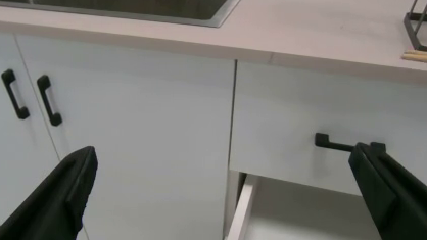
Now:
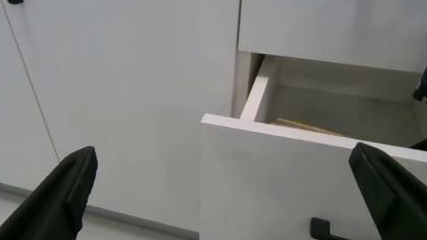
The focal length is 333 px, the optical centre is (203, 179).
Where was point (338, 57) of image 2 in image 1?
[304, 181]
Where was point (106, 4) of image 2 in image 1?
[128, 131]
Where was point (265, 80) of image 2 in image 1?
[250, 188]
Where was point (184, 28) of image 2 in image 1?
[188, 151]
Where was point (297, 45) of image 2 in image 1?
[273, 170]
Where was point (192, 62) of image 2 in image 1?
[194, 173]
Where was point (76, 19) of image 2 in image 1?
[103, 137]
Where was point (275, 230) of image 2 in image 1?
out of view
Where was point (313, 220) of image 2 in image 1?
out of view
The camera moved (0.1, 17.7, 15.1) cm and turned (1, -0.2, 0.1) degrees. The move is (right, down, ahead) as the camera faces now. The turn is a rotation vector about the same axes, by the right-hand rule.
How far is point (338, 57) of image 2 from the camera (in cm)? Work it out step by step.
Same point in image 1: (304, 181)
Lens distortion: small
With the camera's turn undone = (304, 181) rotated by (-1, 0.2, -0.1) degrees = (305, 187)
Parallax in y = 187 - 57 = 130 px
Pixels from centre = 187 - 179 = 8 px
Depth = (focal length * move down - pixels from centre * move ahead) / parallax = (333 * 17.7 - 8 * 15.1) / 130 = (5894.1 - 120.8) / 130 = 5773.3 / 130 = 44.4 cm
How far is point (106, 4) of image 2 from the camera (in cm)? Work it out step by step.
Same point in image 1: (128, 131)
Lens distortion: small
With the camera's turn undone = (128, 131) rotated by (-1, 0.2, -0.1) degrees = (129, 137)
Parallax in y = 137 - 4 = 133 px
Pixels from centre = 137 - 179 = -42 px
Depth = (focal length * move down - pixels from centre * move ahead) / parallax = (333 * 17.7 - (-42) * 15.1) / 133 = (5894.1 - (-634.2)) / 133 = 6528.3 / 133 = 49.1 cm
